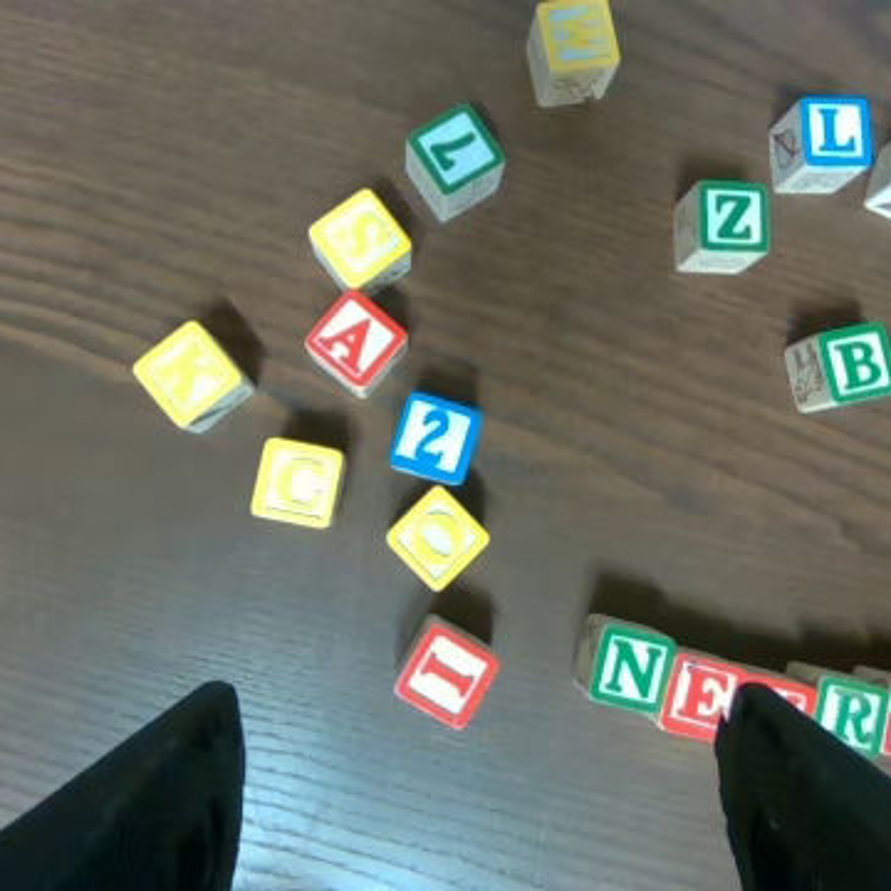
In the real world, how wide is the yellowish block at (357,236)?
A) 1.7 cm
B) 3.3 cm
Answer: B) 3.3 cm
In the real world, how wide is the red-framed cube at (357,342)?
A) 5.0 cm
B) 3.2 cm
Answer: B) 3.2 cm
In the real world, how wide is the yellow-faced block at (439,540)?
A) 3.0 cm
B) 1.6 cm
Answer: A) 3.0 cm
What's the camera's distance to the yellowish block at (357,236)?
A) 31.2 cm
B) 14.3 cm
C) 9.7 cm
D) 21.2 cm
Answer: A) 31.2 cm
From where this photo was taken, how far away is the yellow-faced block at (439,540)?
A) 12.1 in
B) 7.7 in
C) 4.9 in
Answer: A) 12.1 in
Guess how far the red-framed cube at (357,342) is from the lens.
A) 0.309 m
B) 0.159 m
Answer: A) 0.309 m
